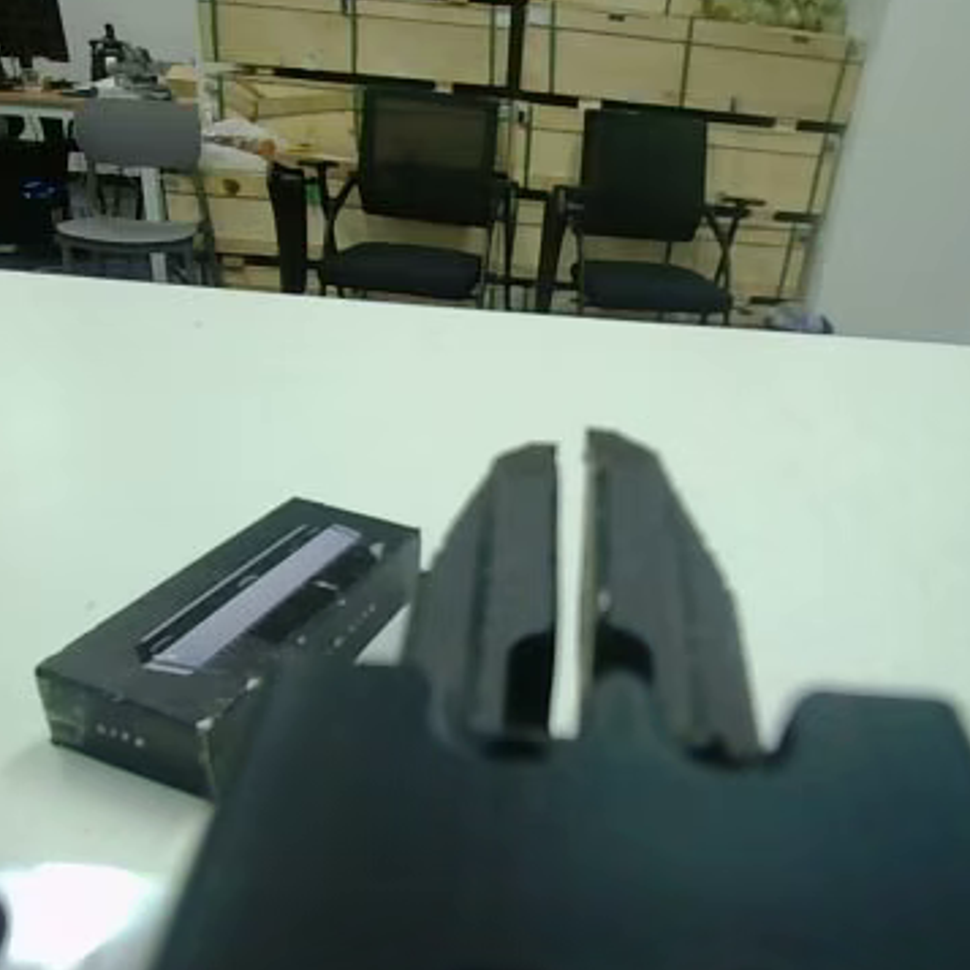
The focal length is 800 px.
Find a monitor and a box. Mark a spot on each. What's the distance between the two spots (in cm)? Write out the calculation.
Monitor: pixel (17, 6), depth ≈ 255.8 cm
Box: pixel (150, 694), depth ≈ 19.9 cm
Difference in the image plane ≈ 239.1 cm
Depth difference = 255.8 - 19.9 = 235.9 cm
Total distance = sqrt(difference in the image plane^2 + depth difference^2) = sqrt(239.1^2 + 235.9^2) = 335.9 cm
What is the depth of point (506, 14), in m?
2.055
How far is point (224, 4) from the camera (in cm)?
202.6
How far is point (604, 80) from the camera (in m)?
2.054
